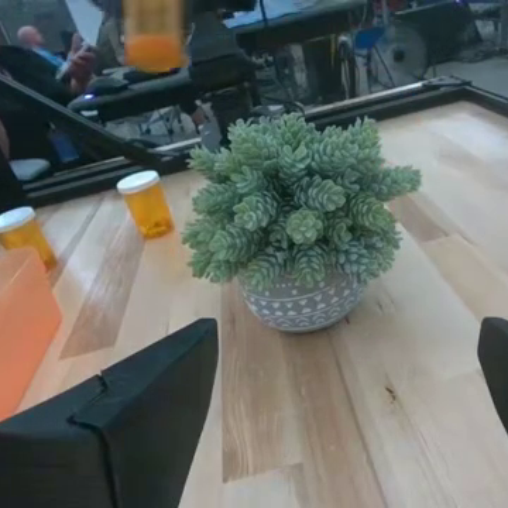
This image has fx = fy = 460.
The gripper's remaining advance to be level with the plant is 6.1 inches.
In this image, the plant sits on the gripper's left.
